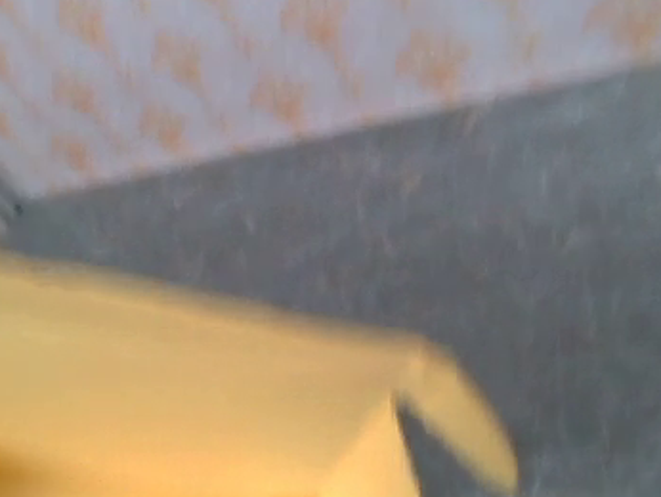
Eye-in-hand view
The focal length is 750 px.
Which sits in front relative to the camera, the spot at [39, 39] or the spot at [310, 381]?
A. the spot at [39, 39]
B. the spot at [310, 381]
-> B. the spot at [310, 381]
Which sits in front relative to the camera, the spot at [29, 482] or the spot at [39, 108]?
A. the spot at [29, 482]
B. the spot at [39, 108]
-> A. the spot at [29, 482]
Which sits in front relative to the camera, the spot at [656, 21] or the spot at [627, 396]?
A. the spot at [656, 21]
B. the spot at [627, 396]
-> B. the spot at [627, 396]
